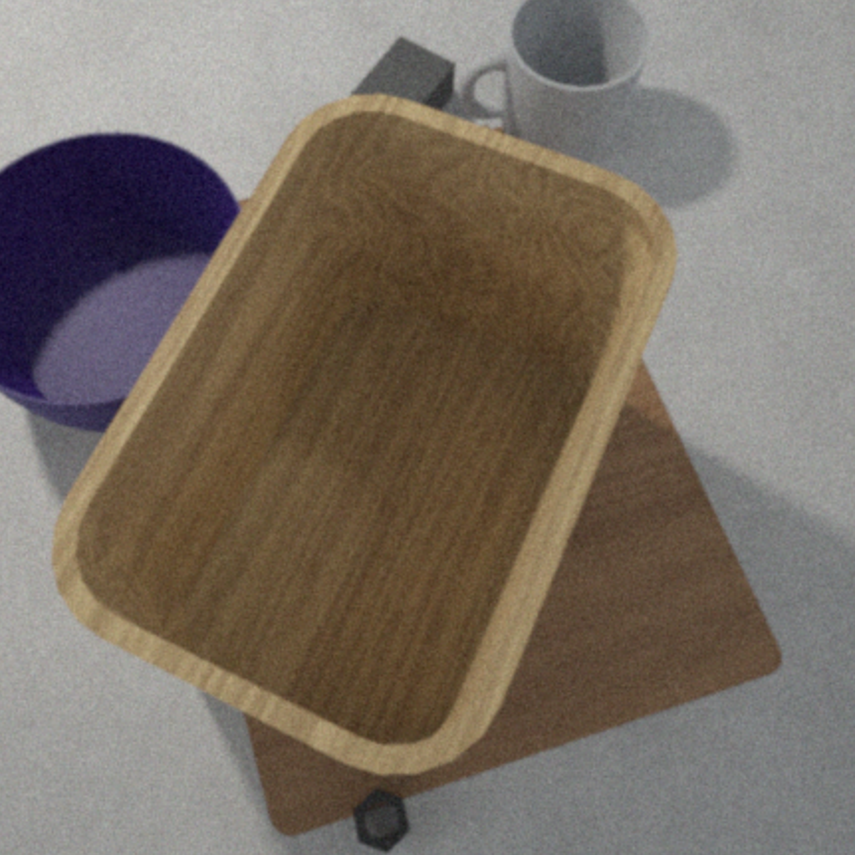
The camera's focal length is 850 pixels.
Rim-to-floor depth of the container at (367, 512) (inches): 6.4 inches
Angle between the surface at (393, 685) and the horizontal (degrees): 0 deg
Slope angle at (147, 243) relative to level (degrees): 2 deg
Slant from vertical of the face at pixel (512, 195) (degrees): 0 deg
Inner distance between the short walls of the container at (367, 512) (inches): 9.2 inches
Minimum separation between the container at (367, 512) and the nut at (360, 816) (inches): 0.4 inches
